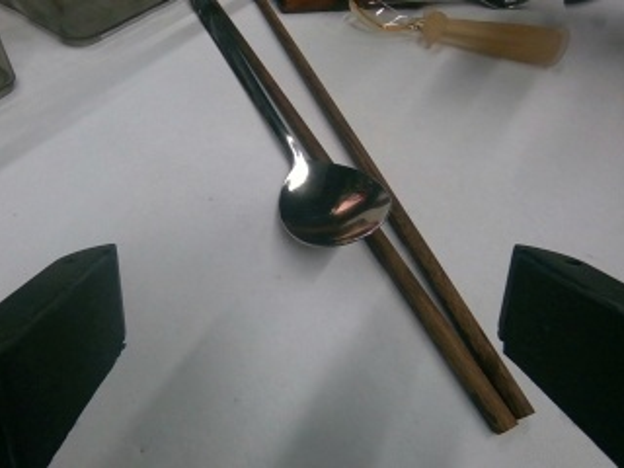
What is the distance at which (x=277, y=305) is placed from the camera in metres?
0.138

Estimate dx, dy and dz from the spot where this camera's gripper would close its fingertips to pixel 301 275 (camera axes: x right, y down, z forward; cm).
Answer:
(-0.3, 0.7, 3.2)

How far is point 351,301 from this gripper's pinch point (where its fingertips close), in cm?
3.8

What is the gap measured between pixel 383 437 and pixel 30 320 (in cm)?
10.0

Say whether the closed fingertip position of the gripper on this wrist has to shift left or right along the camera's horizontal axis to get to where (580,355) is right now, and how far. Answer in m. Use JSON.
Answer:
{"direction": "right", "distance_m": 0.045}

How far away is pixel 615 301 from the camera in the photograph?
2.73 inches

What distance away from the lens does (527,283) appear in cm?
8.2

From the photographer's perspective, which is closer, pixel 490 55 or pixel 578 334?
pixel 578 334

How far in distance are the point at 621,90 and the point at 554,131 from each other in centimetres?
7.3

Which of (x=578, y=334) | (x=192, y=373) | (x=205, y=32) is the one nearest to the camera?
(x=578, y=334)

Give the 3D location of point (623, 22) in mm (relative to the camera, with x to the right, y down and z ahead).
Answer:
(217, -149, 318)

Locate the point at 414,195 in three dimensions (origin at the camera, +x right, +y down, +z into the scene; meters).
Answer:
(0.042, -0.016, 0.180)

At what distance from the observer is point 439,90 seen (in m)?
0.227

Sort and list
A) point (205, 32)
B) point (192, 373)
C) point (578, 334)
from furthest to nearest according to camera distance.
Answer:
point (205, 32), point (192, 373), point (578, 334)

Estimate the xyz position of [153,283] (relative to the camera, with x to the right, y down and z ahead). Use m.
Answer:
(-0.051, 0.016, 0.132)

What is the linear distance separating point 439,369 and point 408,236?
50 mm

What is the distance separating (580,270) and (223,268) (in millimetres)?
99

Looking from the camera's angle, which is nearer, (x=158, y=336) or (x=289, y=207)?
(x=158, y=336)

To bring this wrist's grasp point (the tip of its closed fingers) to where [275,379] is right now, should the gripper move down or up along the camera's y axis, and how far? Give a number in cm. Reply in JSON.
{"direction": "down", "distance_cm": 3.6}

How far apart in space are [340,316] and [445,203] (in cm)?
7.3

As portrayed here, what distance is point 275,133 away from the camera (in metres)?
0.183

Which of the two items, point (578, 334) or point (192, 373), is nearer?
point (578, 334)

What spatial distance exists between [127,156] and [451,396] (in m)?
0.142

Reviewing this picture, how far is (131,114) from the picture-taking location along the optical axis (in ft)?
0.565

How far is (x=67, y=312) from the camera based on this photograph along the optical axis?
68 millimetres

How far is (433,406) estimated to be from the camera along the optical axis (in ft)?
0.431

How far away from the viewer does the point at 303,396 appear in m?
0.124
